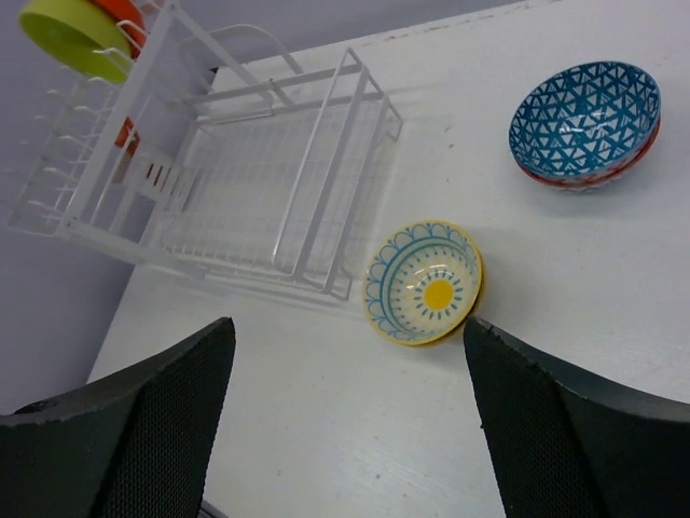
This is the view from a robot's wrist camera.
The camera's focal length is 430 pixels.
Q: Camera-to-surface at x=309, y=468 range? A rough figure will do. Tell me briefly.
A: That's 458 millimeters.
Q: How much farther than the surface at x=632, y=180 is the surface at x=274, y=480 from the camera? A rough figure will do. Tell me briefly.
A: Just about 86 millimeters.
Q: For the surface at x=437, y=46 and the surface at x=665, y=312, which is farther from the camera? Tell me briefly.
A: The surface at x=437, y=46 is the more distant one.
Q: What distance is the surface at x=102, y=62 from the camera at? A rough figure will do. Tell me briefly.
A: I'd say 520 millimeters.
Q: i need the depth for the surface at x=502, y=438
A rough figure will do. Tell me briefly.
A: Roughly 113 millimeters.
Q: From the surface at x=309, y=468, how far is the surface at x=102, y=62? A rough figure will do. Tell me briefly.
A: approx 545 millimeters
